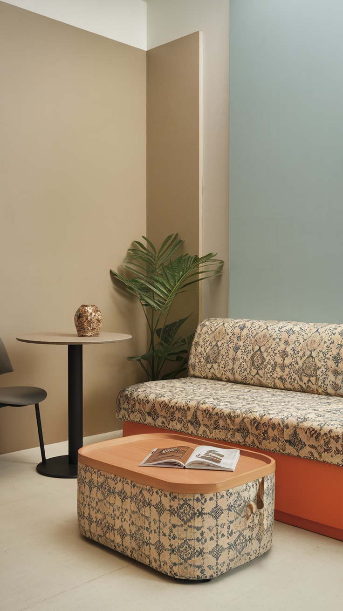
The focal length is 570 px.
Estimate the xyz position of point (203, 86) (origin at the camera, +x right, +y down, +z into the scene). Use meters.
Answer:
(0.23, -1.61, 4.16)

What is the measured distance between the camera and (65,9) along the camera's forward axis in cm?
399

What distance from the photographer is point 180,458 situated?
7.47 feet

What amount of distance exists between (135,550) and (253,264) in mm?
2175

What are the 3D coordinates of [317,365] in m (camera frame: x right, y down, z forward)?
(0.82, 0.34, 3.19)

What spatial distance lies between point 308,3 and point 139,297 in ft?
7.35

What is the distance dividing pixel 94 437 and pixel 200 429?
4.44 feet

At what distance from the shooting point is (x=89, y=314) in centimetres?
337

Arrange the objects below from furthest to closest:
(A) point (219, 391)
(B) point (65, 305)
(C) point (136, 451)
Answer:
(B) point (65, 305) → (A) point (219, 391) → (C) point (136, 451)

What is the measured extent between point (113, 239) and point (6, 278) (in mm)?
944

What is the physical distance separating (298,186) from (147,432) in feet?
5.84

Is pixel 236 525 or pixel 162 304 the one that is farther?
pixel 162 304

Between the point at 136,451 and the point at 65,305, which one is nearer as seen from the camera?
the point at 136,451

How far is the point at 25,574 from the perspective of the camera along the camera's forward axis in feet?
6.95

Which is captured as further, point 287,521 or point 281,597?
point 287,521

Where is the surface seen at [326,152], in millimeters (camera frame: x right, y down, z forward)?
(929, -915, 3385)

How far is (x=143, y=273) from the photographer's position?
4.48 m

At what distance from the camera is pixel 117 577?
2096 mm

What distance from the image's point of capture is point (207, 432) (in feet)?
9.78

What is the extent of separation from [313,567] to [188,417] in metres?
1.08

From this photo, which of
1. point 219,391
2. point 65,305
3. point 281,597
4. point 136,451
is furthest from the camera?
point 65,305

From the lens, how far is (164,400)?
324 centimetres

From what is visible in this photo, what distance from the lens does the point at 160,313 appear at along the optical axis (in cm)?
449
